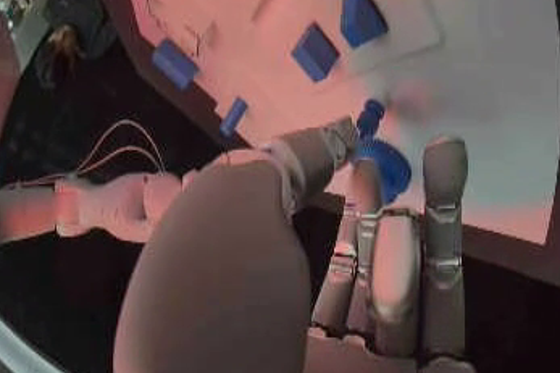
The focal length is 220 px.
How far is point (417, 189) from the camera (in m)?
0.192
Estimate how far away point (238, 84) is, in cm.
23.2
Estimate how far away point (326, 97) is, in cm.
16.7
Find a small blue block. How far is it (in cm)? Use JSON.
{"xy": [313, 54], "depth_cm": 11.0}
